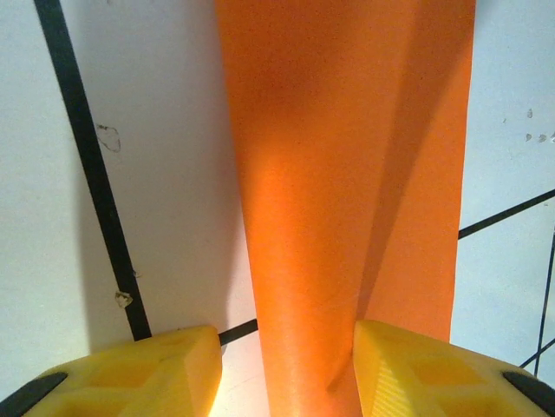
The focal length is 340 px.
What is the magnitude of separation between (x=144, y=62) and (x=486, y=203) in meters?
0.14

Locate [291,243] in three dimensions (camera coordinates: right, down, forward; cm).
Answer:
(0.4, 0.8, 8.7)

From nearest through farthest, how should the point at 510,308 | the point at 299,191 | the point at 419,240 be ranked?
the point at 299,191 < the point at 419,240 < the point at 510,308

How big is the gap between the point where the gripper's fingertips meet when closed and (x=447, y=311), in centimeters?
8.1

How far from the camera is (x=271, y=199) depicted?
0.273 ft

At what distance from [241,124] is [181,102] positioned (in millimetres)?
14

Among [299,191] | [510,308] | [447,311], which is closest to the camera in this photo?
[299,191]

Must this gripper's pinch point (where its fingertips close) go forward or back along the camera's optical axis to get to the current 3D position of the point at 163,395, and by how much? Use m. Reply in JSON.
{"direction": "back", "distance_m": 0.035}

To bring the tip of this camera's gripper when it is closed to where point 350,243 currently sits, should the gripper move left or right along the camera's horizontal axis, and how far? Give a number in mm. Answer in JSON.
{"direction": "right", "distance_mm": 20}

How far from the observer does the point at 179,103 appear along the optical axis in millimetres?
74

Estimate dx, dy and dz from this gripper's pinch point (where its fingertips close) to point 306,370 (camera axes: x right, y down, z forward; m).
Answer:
(0.007, 0.012, 0.005)

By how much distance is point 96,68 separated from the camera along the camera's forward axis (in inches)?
2.56

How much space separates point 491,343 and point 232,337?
0.14m

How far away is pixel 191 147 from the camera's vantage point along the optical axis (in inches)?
3.03

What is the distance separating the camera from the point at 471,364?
2.63 inches

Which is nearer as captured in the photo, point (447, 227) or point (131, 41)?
point (131, 41)

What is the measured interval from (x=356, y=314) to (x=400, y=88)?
2.70 inches

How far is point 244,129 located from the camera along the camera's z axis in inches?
3.08

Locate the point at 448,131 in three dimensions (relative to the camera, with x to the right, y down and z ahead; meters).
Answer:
(0.058, -0.026, 0.114)

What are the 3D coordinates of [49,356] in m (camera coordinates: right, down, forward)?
(-0.048, 0.031, 0.072)

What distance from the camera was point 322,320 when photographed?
0.10m

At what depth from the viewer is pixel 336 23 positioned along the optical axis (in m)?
0.08

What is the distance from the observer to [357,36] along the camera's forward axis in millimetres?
86

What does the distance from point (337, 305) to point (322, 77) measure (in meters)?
0.06

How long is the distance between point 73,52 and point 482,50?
125 mm

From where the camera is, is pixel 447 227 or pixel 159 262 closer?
pixel 159 262
